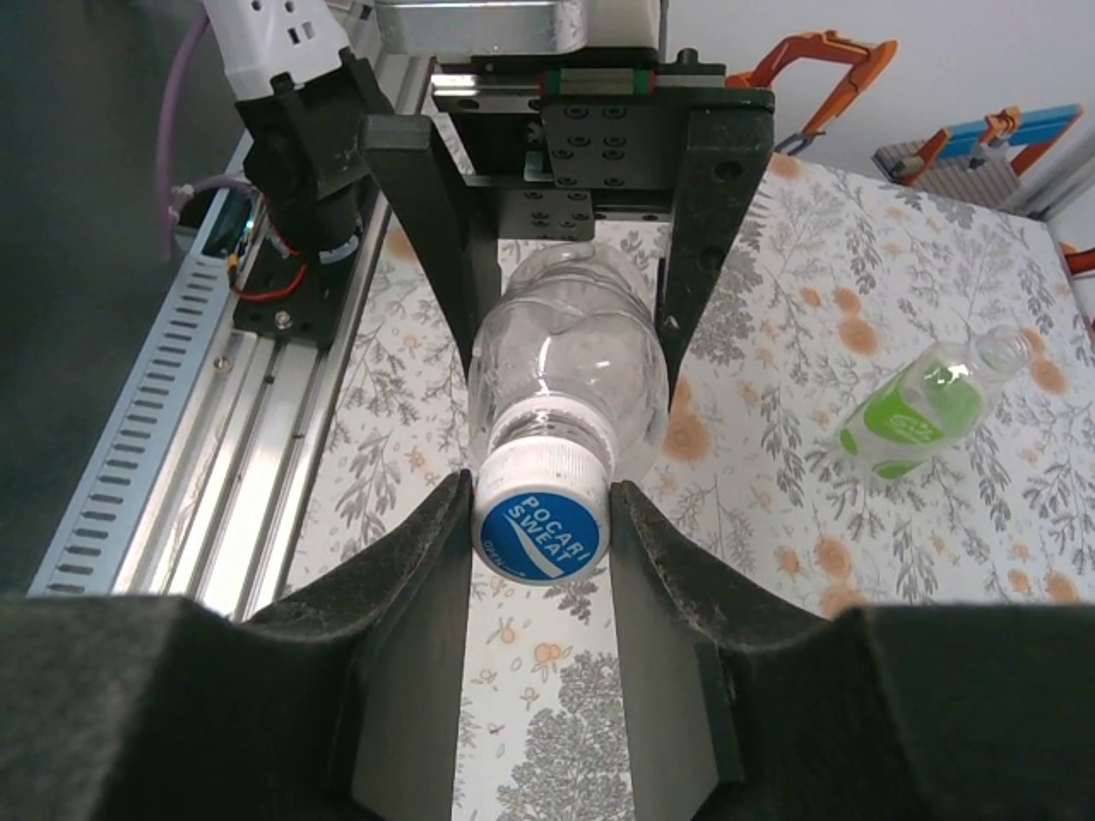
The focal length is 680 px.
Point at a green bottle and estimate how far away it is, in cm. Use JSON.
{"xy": [929, 406], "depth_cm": 44.8}
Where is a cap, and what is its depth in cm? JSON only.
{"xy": [541, 491], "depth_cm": 13.1}
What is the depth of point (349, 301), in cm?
51.1
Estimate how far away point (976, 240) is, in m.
0.724
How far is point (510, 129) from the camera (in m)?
0.210
